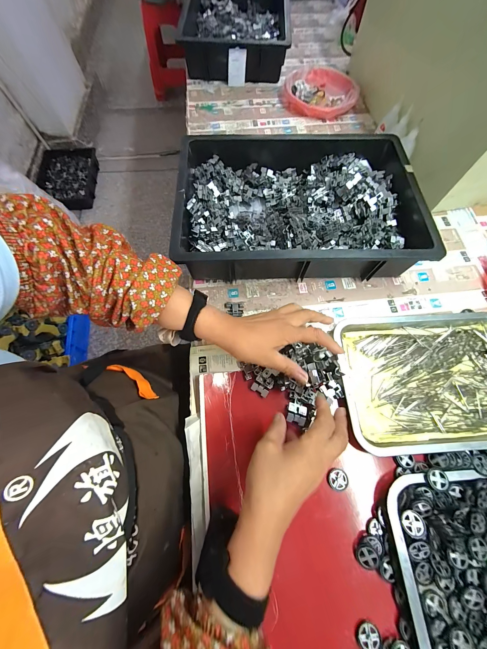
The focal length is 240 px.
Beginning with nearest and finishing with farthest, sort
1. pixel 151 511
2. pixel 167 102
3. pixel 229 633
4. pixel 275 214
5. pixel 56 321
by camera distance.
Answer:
pixel 229 633, pixel 151 511, pixel 275 214, pixel 56 321, pixel 167 102

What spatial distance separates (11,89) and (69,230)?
6.527 feet

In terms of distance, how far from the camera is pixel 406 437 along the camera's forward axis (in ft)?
1.164

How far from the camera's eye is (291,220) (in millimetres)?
467

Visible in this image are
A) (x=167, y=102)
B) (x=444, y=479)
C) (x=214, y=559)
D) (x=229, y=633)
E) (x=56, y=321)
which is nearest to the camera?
(x=229, y=633)

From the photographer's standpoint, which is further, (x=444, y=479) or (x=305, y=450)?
(x=444, y=479)

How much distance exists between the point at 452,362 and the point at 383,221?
0.945ft

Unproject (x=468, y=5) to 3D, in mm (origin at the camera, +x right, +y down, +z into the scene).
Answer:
(486, -687, 515)

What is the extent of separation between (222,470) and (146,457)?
0.106 m

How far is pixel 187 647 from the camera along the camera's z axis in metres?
0.194

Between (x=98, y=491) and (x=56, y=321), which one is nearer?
(x=98, y=491)

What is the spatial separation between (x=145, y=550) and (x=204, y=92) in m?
1.068

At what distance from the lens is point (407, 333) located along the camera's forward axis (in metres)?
0.422

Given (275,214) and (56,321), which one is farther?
(56,321)

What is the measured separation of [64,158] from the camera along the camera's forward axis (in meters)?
1.584

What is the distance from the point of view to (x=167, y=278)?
0.300 meters

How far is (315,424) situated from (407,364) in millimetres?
237

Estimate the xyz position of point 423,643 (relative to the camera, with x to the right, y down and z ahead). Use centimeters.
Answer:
(20.4, 36.2, 27.1)

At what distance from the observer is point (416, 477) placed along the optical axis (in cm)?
32.9

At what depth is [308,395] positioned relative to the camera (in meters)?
0.369

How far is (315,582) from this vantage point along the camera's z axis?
0.309 m

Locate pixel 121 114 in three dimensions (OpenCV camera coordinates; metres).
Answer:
(-1.058, -1.824, 2.074)

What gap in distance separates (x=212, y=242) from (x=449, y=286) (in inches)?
18.46
